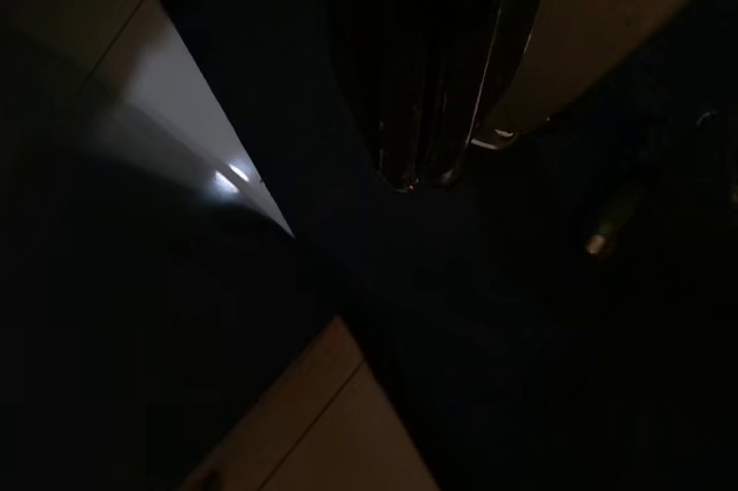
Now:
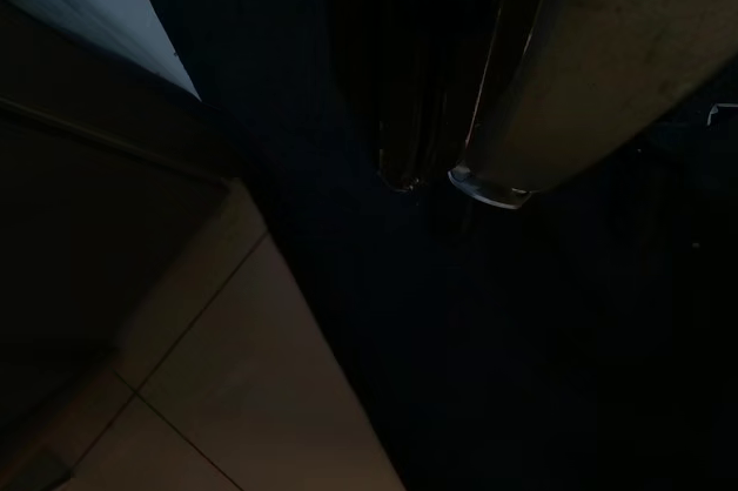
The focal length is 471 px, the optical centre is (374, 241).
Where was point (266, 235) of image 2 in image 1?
[363, 365]
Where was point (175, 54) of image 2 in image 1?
[264, 185]
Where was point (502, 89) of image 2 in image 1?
on the gripper
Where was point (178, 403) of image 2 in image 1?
out of view
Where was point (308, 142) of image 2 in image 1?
[406, 280]
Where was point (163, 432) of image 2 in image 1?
out of view
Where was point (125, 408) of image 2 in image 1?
out of view
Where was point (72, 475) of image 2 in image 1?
out of view
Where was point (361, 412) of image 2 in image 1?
out of view
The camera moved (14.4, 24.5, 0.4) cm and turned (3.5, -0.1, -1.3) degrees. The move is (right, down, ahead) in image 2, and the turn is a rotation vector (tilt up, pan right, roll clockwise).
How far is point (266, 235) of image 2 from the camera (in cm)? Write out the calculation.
Same point in image 1: (363, 365)
Lens distortion: small
With the camera's turn undone = (363, 365) rotated by (-3.5, 0.1, 1.3) degrees = (360, 396)
Shift in y = 396 - 235 = 161 px
Pixels from centre = 396 - 241 = 155 px
Depth = (focal length × move down - pixels from centre × move ahead) / shift = (471 × 24.5 - 155 × 0.4) / 161 = (11539.5 - 62) / 161 = 11477.5 / 161 = 71.3 cm
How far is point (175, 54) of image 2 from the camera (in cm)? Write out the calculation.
Same point in image 1: (264, 185)
Lens distortion: small
With the camera's turn undone = (264, 185) rotated by (-3.5, 0.1, 1.3) degrees = (266, 212)
Shift in y = 212 - 54 = 158 px
Pixels from centre = 212 - 241 = -29 px
Depth = (focal length × move down - pixels from centre × move ahead) / shift = (471 × 24.5 - (-29) × 0.4) / 158 = (11539.5 - (-11.6)) / 158 = 11551.1 / 158 = 73.1 cm
